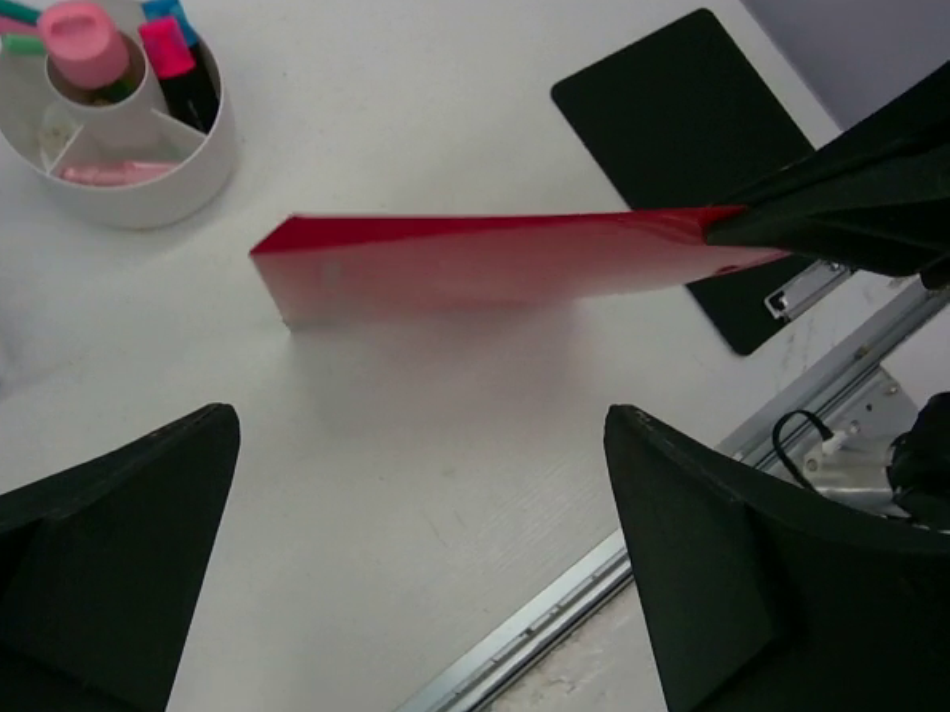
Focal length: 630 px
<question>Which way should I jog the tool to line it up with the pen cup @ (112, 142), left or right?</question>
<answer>Left</answer>
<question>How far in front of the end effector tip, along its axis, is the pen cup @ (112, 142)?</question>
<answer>289 mm</answer>
